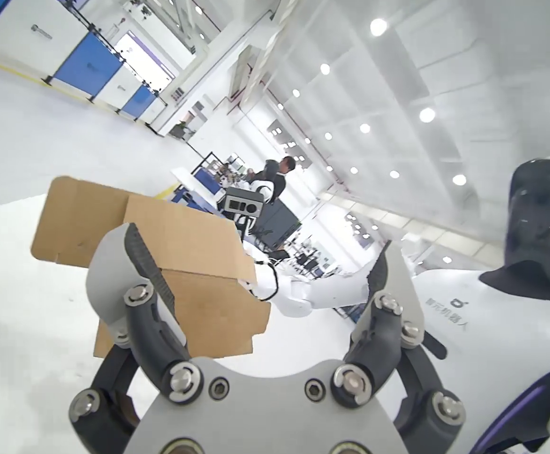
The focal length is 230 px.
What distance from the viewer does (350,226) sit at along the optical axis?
30.567ft

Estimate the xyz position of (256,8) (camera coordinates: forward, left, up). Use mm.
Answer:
(6587, 554, 6604)

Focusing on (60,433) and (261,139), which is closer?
(60,433)

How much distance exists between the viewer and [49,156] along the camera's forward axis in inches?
74.39

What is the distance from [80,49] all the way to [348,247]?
9108 millimetres

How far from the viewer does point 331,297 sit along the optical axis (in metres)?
0.687

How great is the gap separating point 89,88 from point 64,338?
5320 millimetres

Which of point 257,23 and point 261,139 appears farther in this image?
point 261,139

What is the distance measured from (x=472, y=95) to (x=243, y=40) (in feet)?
22.551

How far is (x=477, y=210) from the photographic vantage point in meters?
8.043

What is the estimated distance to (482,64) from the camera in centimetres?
558.2

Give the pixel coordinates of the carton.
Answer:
(193,240)

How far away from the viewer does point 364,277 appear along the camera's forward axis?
25.60 inches

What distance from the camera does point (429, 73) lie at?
6560mm

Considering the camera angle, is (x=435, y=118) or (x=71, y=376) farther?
(x=435, y=118)

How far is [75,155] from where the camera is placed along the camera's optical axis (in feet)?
7.522

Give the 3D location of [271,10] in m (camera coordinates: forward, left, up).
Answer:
(6.763, 0.086, 6.693)

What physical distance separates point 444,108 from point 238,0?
6.994 m
